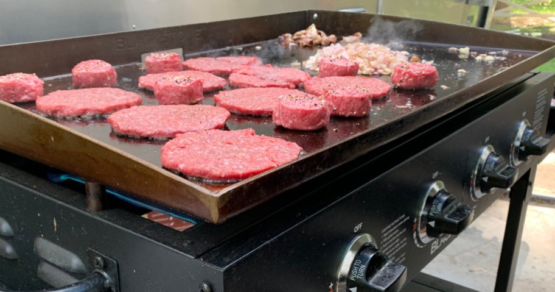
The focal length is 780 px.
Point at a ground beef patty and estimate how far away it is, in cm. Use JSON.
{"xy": [226, 154], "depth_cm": 69.0}
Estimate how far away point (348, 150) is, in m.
0.694
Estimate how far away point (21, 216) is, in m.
0.716
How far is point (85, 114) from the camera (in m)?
0.825
